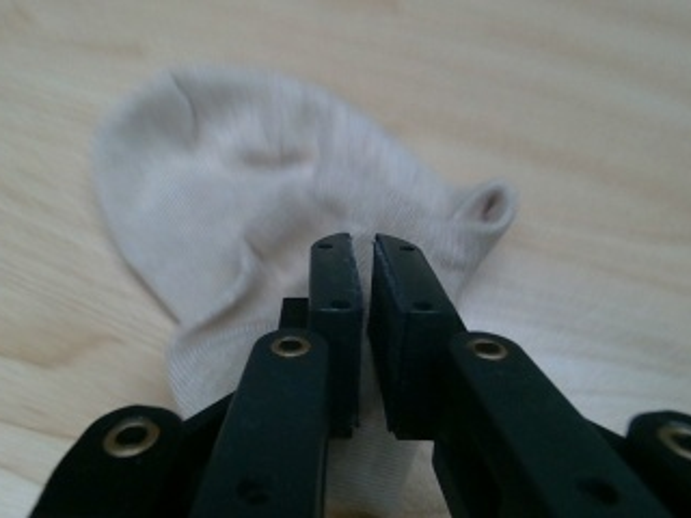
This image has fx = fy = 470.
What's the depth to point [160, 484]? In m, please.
0.051 m.
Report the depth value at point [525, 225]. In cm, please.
14.4 cm.
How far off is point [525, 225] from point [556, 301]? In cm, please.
2.5 cm.
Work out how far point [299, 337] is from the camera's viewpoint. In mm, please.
68 mm.
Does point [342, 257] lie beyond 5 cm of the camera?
Yes.
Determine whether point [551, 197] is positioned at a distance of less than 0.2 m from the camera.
Yes.
